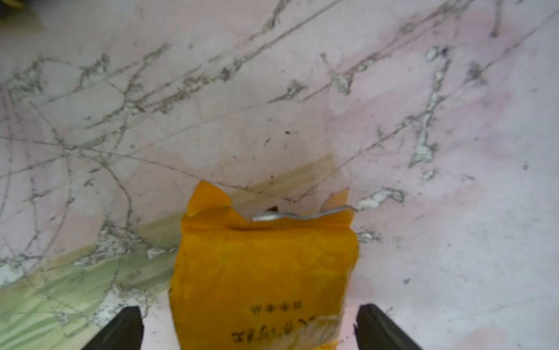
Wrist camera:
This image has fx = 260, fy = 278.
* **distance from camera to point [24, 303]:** 4 inches.
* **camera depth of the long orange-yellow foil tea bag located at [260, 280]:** 3 inches.
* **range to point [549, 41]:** 4 inches.
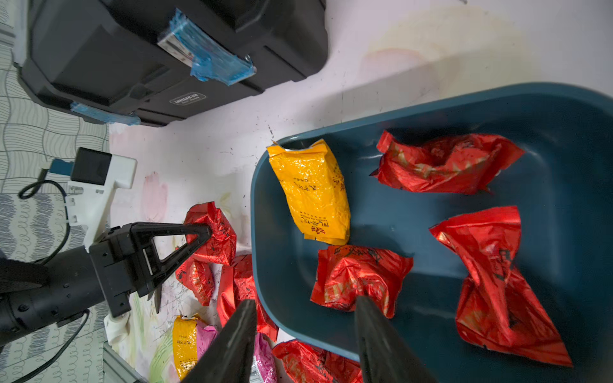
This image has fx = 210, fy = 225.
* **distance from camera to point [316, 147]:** 7 inches.
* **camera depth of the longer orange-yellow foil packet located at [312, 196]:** 8 inches.
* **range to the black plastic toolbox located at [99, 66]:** 9 inches.
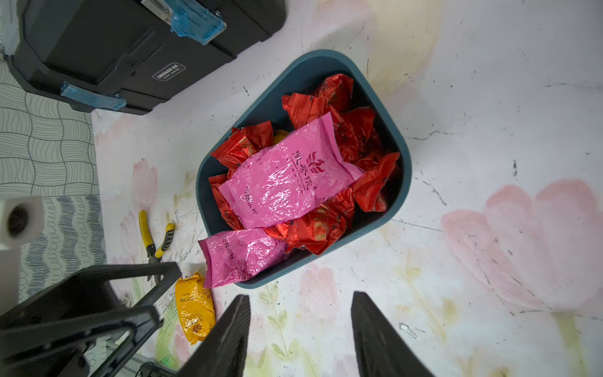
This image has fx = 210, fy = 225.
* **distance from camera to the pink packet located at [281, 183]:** 7 inches.
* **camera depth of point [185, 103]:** 16 inches.
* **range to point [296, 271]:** 11 inches.
